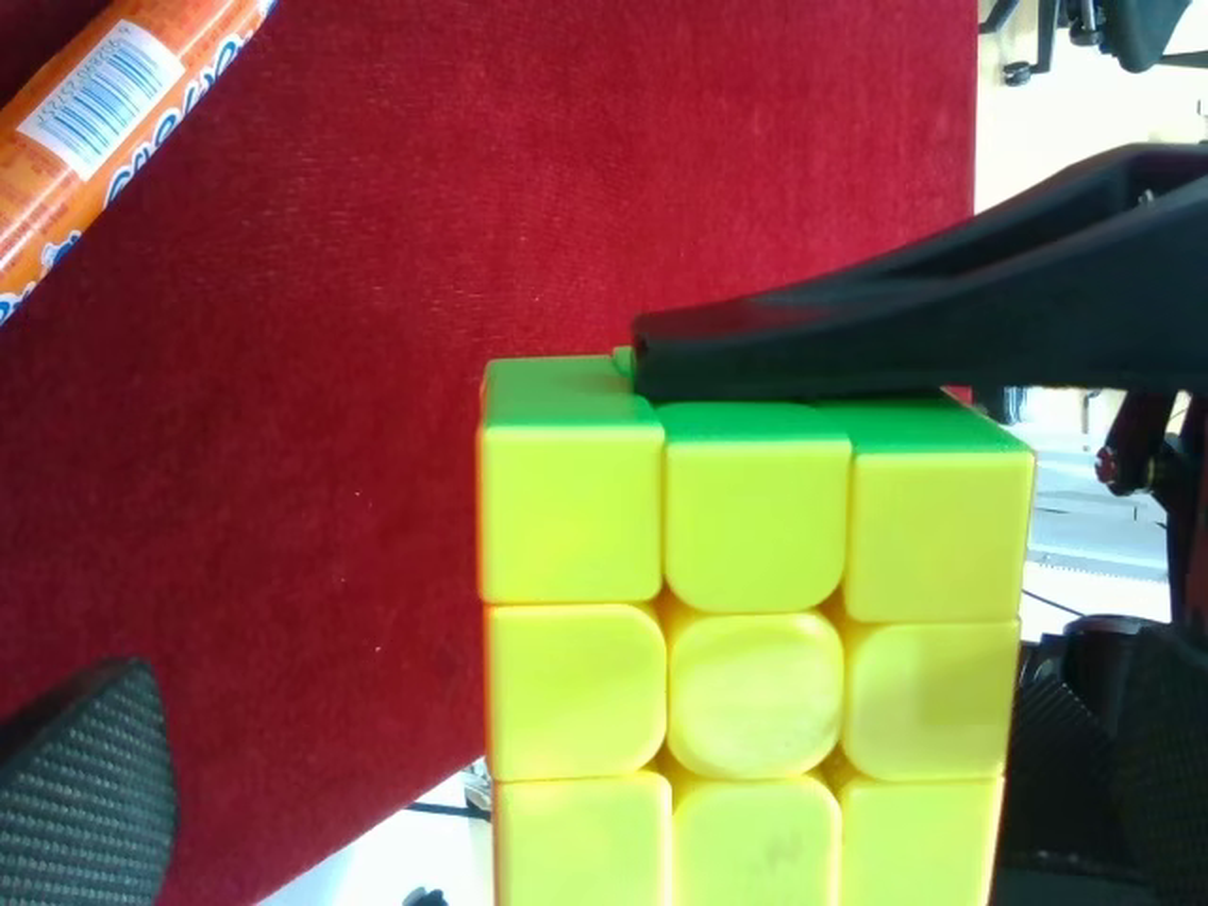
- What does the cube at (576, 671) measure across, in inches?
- Around 0.8 in.
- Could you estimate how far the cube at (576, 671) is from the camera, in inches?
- Around 4.9 in.
